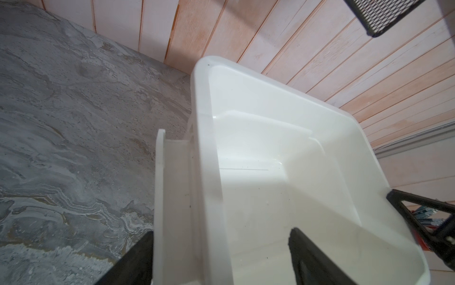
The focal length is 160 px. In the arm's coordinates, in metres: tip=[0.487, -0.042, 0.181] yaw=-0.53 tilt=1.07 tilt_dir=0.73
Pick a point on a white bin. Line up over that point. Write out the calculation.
White bin: pixel (272, 165)
Going straight down, the gripper lands at: (221, 239)
Offset right in the picture ≈ 0.198 m
Offset up in the picture ≈ 0.135 m
Picture right, in the arm's axes = (cos(yaw), sin(yaw)) = (cos(-0.53), sin(-0.53)) = (0.863, -0.506)
Picture up, in the arm's axes = (-sin(yaw), cos(yaw)) = (0.506, 0.863)
Move = offset right × picture right + offset up × picture up = 0.198 × (0.863, -0.506) + 0.135 × (0.506, 0.863) = (0.239, 0.016) m
Target = tip + move = (0.487, -0.042) + (0.239, 0.016) = (0.726, -0.026) m
Length of the move = √(0.239² + 0.016²) = 0.240 m
Lined up already (within 0.02 m)? 0.240 ≥ 0.02, so no
